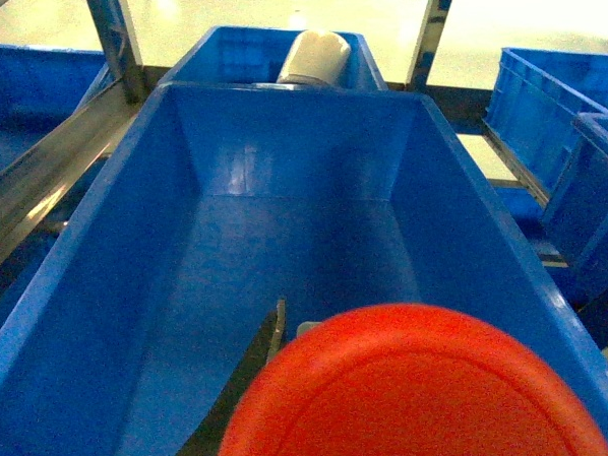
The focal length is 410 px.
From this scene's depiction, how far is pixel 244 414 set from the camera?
0.212 feet

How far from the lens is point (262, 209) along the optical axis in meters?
0.606

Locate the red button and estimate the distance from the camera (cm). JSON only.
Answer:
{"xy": [420, 393], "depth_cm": 9.0}

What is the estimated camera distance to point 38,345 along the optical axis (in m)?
0.239

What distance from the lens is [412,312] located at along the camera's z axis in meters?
0.099

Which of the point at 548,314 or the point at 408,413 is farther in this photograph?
the point at 548,314

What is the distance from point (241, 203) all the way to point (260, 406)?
1.834 ft

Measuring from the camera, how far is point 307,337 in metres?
0.071

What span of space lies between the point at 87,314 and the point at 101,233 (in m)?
0.064

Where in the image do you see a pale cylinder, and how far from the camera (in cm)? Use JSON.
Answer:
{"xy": [314, 57], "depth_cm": 81.7}

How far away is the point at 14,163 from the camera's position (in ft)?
1.890

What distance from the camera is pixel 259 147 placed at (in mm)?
580

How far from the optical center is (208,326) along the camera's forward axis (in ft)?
1.456

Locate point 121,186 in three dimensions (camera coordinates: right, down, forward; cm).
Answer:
(-16.3, -3.7, 36.4)

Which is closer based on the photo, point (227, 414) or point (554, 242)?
point (227, 414)

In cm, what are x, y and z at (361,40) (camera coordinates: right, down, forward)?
(11.8, -38.9, 84.6)

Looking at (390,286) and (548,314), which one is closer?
(548,314)

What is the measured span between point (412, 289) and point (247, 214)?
10.00 inches

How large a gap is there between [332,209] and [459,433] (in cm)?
53.0

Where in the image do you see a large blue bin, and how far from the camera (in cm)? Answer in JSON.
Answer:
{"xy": [106, 236], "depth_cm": 33.2}
